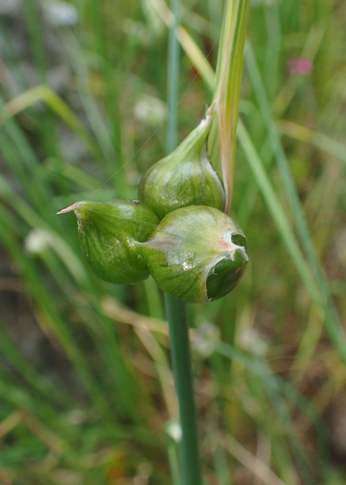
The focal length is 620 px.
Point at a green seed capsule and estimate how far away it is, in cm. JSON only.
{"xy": [183, 176], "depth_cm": 6.4}
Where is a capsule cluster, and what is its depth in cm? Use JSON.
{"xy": [168, 229], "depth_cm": 6.0}
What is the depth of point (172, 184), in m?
0.064
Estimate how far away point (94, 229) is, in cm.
6.2
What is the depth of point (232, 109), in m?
0.068
